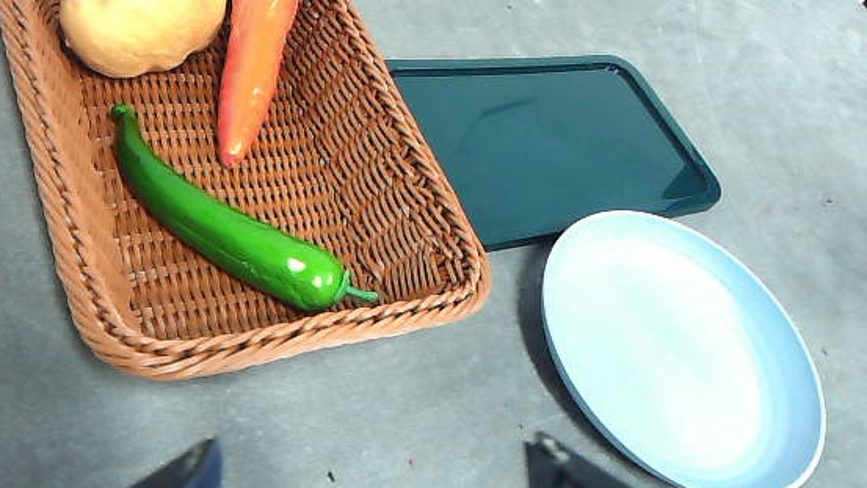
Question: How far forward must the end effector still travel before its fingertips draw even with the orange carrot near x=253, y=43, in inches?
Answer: Around 12.5 inches to go.

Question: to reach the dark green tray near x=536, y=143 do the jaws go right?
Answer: yep

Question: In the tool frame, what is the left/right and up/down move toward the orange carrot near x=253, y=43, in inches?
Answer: In the gripper's frame, pointing the fingers straight at the orange carrot near x=253, y=43 calls for a shift of 2.8 inches to the left and 2.9 inches up.

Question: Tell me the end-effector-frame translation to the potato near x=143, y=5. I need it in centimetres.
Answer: Using the gripper's own axes, the move from the fingertips to the potato near x=143, y=5 is 12.2 centimetres to the left, 9.2 centimetres up and 29.2 centimetres forward.

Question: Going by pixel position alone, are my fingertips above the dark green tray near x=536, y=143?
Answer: Nope.

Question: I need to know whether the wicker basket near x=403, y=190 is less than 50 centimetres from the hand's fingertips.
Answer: yep

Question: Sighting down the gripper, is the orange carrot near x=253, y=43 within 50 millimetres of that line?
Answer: nope

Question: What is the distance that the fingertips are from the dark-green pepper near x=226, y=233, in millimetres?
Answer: roughly 230 millimetres

